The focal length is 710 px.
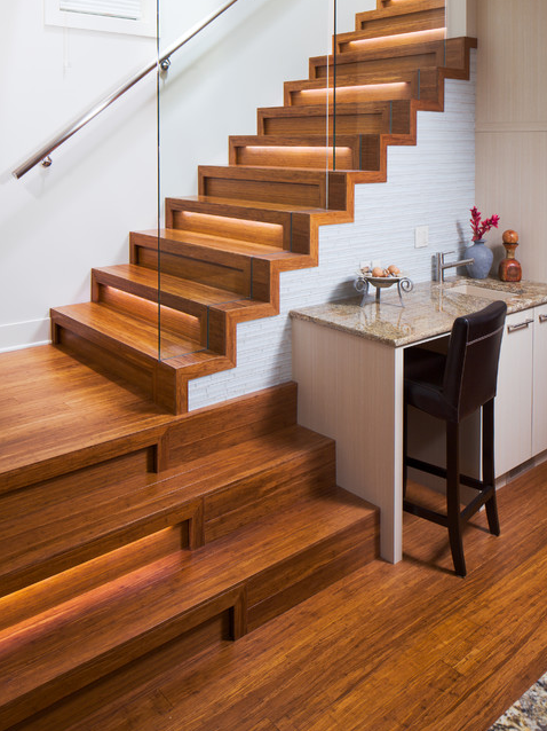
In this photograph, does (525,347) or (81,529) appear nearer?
(81,529)

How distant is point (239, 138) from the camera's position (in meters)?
3.47

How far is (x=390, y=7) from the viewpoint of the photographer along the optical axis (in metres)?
3.72

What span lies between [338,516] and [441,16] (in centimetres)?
266

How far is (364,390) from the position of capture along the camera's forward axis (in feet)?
9.12

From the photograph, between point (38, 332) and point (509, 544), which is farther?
point (38, 332)

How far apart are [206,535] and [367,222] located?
5.33ft

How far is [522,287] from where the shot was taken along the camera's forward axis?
3535 mm

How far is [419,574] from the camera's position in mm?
2721

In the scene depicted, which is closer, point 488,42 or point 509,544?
point 509,544

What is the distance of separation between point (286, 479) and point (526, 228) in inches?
75.3

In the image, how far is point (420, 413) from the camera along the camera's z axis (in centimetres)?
331

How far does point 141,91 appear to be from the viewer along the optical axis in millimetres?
3905

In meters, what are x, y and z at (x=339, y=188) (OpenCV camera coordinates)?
(0.29, -0.79, 3.18)

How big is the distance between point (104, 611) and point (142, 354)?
3.65 feet

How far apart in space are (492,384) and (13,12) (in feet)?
9.19

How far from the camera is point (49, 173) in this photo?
12.0 ft

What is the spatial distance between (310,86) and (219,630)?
2.85 meters

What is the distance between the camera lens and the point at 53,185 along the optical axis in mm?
3680

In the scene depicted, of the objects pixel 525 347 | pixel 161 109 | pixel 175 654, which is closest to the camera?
pixel 175 654

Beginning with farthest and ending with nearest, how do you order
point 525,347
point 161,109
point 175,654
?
point 525,347
point 161,109
point 175,654

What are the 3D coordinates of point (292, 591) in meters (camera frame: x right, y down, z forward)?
(0.07, 0.80, 2.52)

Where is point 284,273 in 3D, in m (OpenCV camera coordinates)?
(0.05, -0.39, 2.99)
